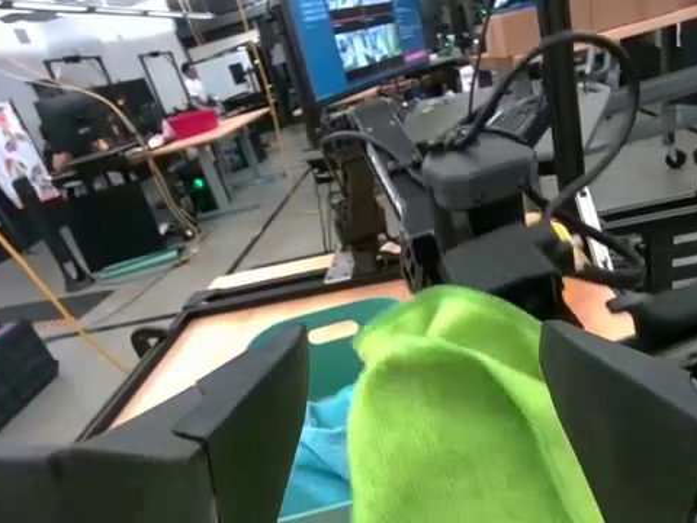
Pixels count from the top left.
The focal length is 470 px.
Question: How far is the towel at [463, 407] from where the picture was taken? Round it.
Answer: 0.2 meters.

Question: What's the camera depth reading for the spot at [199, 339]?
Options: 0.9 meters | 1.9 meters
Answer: 0.9 meters

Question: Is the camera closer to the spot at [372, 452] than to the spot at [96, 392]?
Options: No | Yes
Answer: Yes

